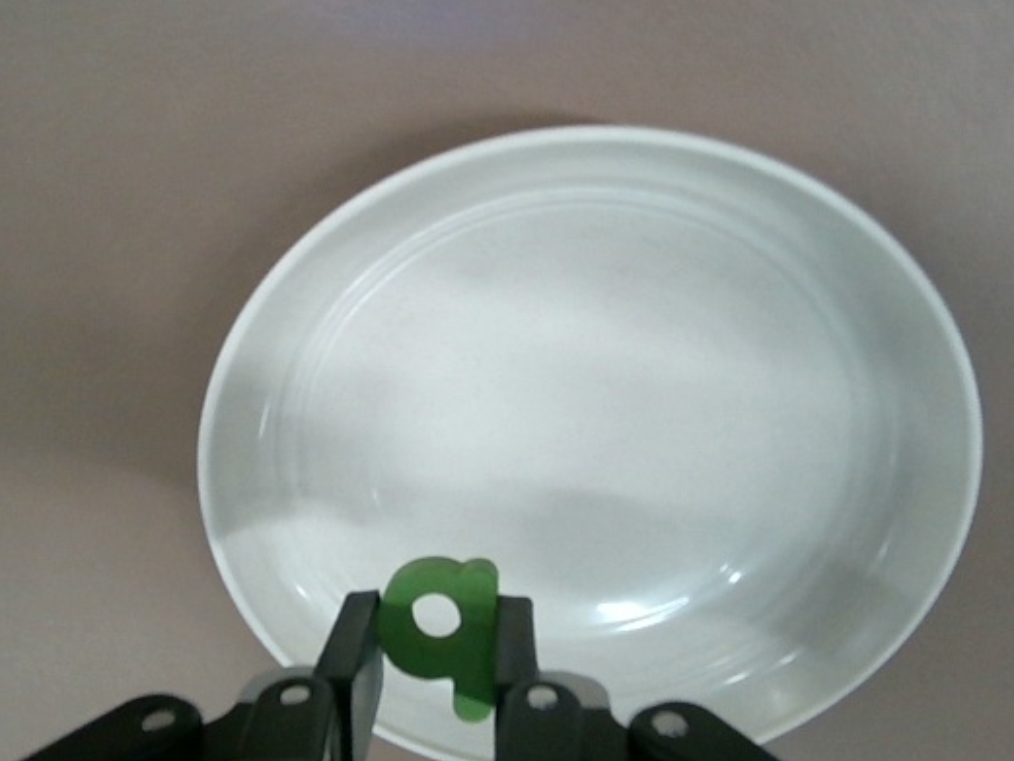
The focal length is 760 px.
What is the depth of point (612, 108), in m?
0.177
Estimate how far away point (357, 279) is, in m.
0.185
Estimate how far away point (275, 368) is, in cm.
19.1
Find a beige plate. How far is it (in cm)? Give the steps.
Position in the image: (643, 382)
Edge pixels: (218, 354), (980, 481)
Size in the image = sqrt((980 - 218)^2 + (481 - 354)^2) = 773 px
True size ≈ 18.9 cm
Distance from the camera = focal length * true size / size in the image = 760 * 18.9 / 773 = 18.6 cm
